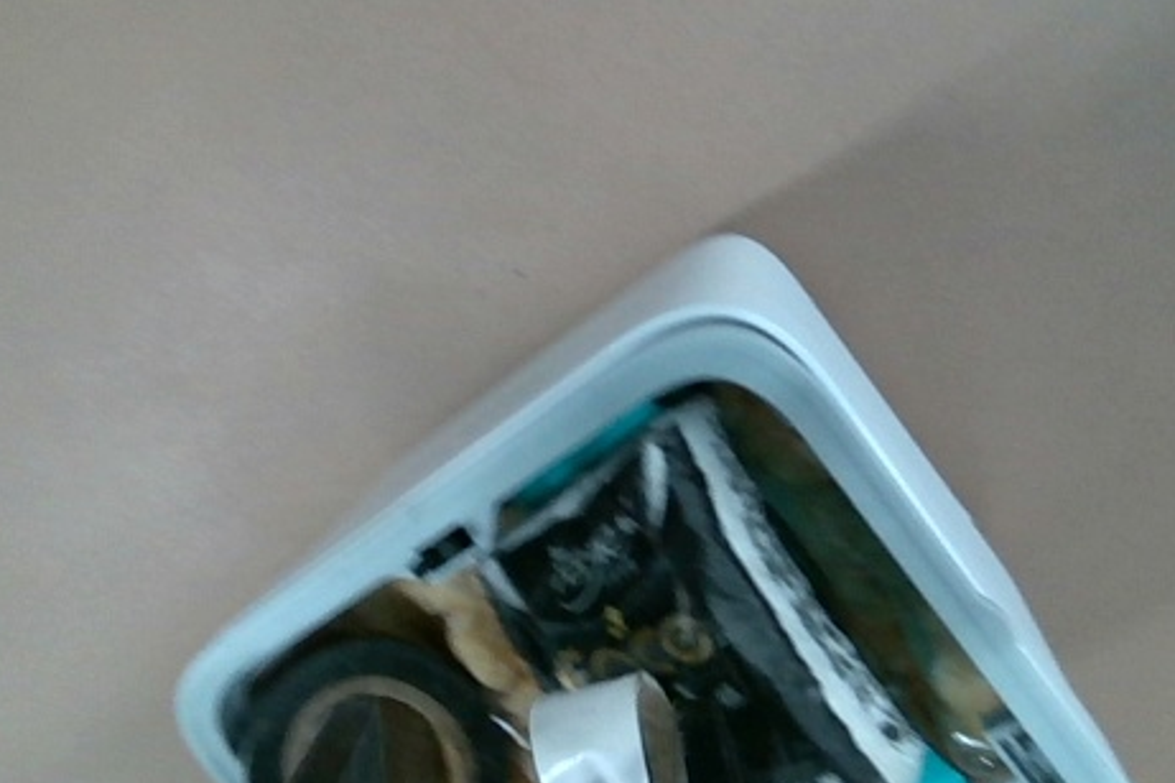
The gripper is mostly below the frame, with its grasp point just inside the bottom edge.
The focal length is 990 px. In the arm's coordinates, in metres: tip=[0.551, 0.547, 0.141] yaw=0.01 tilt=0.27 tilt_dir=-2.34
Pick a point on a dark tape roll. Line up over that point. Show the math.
Dark tape roll: pixel (444, 740)
Going straight down, the gripper lands at: (551, 679)
Offset right in the picture: about -0.021 m
Offset up in the picture: about -0.014 m
Picture right, in the arm's axes = (cos(yaw), sin(yaw)) = (cos(0.01), sin(0.01)) = (1.000, 0.010)
Picture up, in the arm's axes = (-sin(yaw), cos(yaw)) = (-0.010, 1.000)
Move = offset right * picture right + offset up * picture up = -0.021 * (1.000, 0.010) + (-0.014) * (-0.010, 1.000) = (-0.021, -0.014) m
New position = tip + move = (0.551, 0.547) + (-0.021, -0.014) = (0.530, 0.533) m
Length of the move = sqrt((-0.021)^2 + (-0.014)^2) = 0.025 m
Lined up before the move (within 0.02 m)? 0.025 >= 0.02, so no
